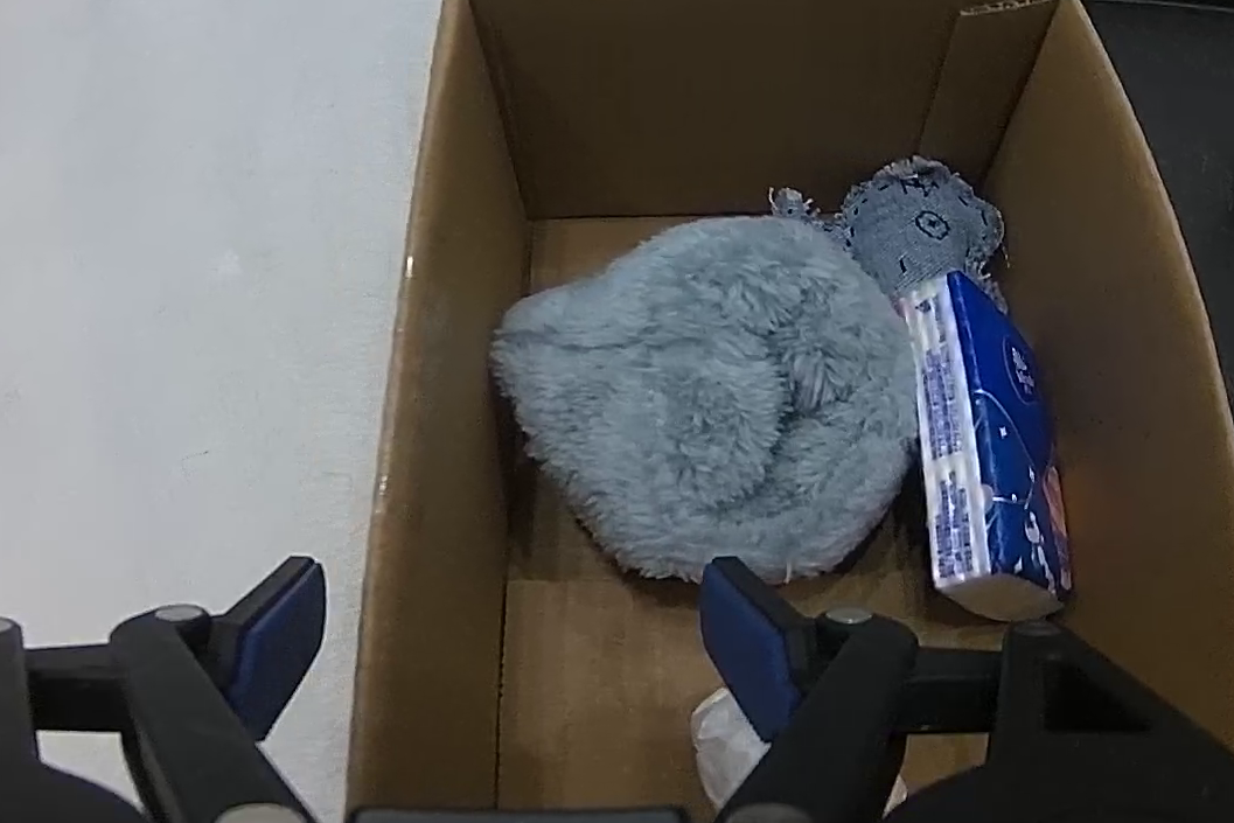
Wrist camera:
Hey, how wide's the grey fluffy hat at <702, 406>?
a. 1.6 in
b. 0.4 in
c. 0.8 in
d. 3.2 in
d

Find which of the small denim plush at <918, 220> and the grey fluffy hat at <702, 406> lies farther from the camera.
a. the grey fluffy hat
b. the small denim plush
b

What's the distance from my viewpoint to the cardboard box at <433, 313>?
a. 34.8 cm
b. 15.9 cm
b

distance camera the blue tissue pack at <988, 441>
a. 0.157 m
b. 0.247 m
a

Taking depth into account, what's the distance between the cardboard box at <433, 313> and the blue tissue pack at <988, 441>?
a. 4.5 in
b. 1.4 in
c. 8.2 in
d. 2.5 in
a

